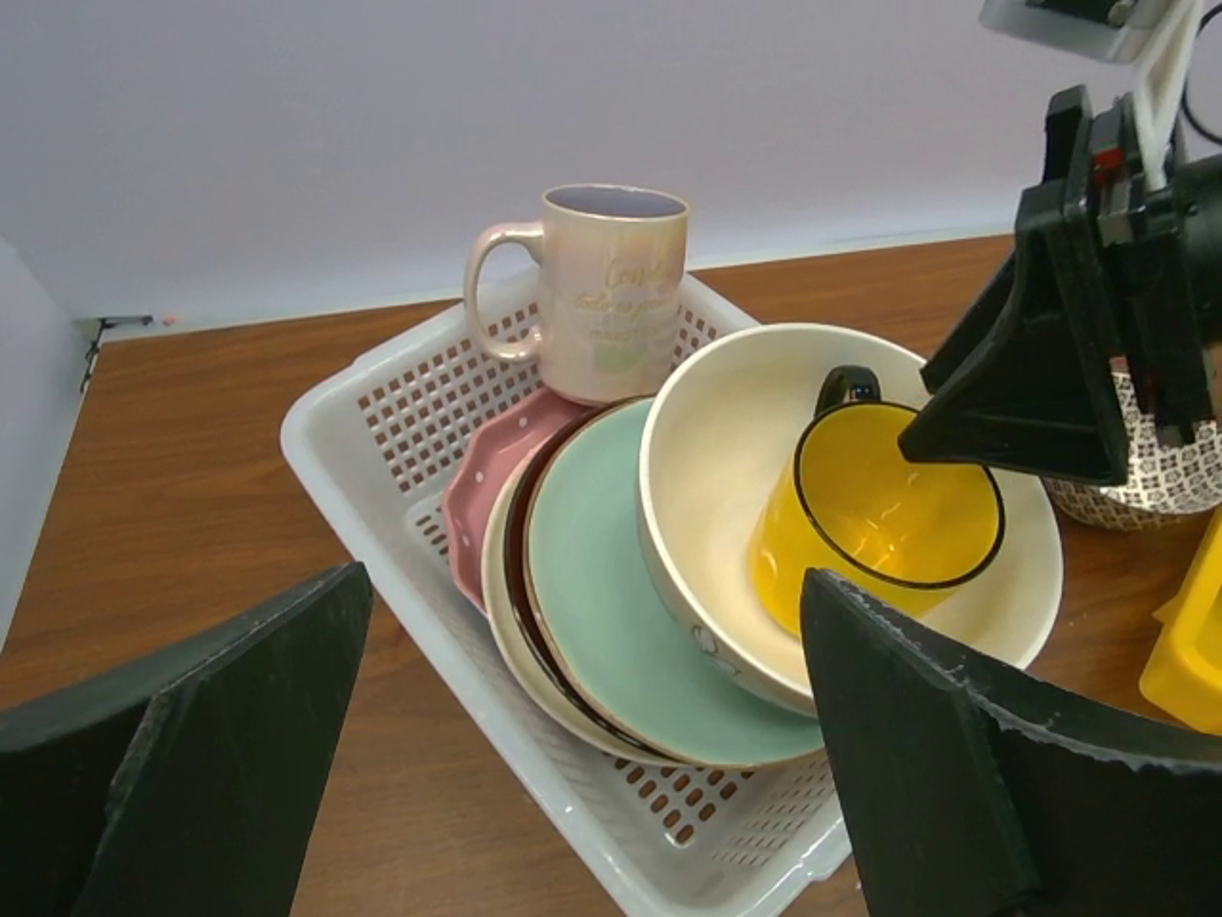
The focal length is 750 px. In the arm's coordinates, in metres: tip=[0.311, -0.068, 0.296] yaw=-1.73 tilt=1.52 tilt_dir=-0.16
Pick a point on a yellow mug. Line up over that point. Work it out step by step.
Yellow mug: at (902, 526)
Spot straight below the gripper: (604, 818)
Gap right in the image: about 0.141 m
Gap up in the image: about 0.123 m
Image right, in the arm's axes = (cos(yaw), sin(yaw)) = (cos(-1.73), sin(-1.73)) = (-0.159, -0.987)
Image up, in the arm's axes = (-sin(yaw), cos(yaw)) = (0.987, -0.159)
Move = gap right * image right + gap up * image up = 0.141 * (-0.159, -0.987) + 0.123 * (0.987, -0.159) = (0.099, -0.159) m
New position = tip + move = (0.311, -0.068) + (0.099, -0.159) = (0.410, -0.227) m
Distance to move = sqrt(0.099^2 + (-0.159)^2) = 0.187 m
Already lined up (within 0.02 m)? 0.187 >= 0.02, so no
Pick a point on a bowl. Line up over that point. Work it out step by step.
Bowl: at (732, 411)
Spot straight below the gripper: (604, 818)
Gap right in the image: about 0.063 m
Gap up in the image: about 0.172 m
Image right, in the arm's axes = (cos(yaw), sin(yaw)) = (cos(-1.73), sin(-1.73)) = (-0.159, -0.987)
Image up, in the arm's axes = (-sin(yaw), cos(yaw)) = (0.987, -0.159)
Move = gap right * image right + gap up * image up = 0.063 * (-0.159, -0.987) + 0.172 * (0.987, -0.159) = (0.160, -0.090) m
New position = tip + move = (0.311, -0.068) + (0.160, -0.090) = (0.471, -0.158) m
Distance to move = sqrt(0.160^2 + (-0.090)^2) = 0.184 m
Already lined up (within 0.02 m)? 0.184 >= 0.02, so no
